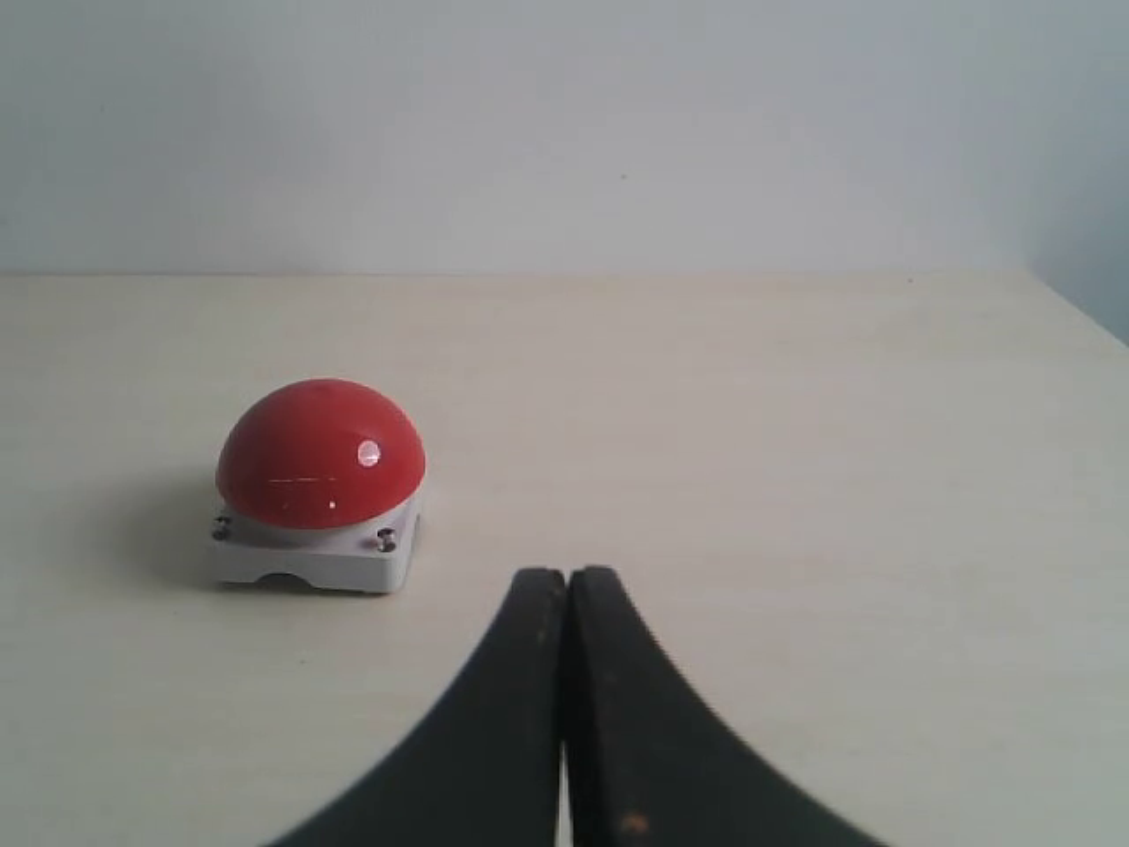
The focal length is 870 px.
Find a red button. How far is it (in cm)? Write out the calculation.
Location: (323, 454)
Opposite edges: (221, 454), (424, 454)
Apparent span = 424 - 221 = 203 px
Real span ≈ 8.5 cm
Depth = focal length · real span / apparent span = 870 · 8.5 / 203 = 36.4 cm
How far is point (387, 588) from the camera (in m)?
0.395
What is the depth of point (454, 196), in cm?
66.2
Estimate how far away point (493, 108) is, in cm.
62.4
